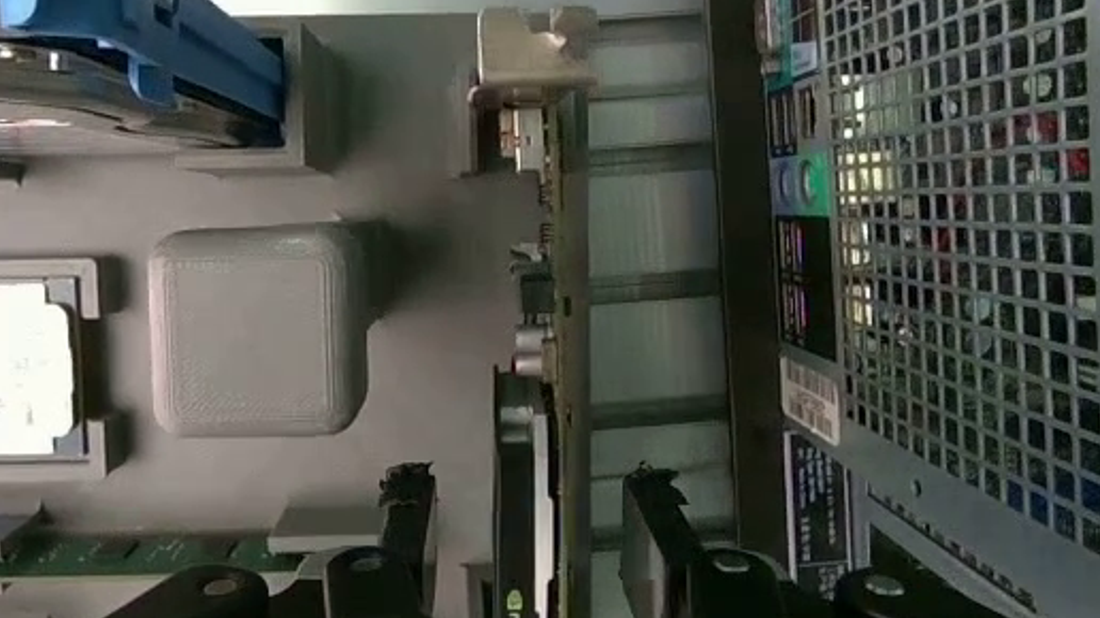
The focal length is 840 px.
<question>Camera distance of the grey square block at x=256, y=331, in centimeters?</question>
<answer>11.5 centimeters</answer>
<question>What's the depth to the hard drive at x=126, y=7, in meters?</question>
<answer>0.108 meters</answer>
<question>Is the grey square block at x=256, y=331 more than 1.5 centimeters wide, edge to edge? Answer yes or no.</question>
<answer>yes</answer>
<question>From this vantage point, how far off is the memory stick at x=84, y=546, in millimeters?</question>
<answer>247 millimeters</answer>
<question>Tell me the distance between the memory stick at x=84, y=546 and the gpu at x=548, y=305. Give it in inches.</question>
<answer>6.5 inches</answer>
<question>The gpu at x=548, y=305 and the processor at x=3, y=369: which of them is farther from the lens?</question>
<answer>the processor</answer>
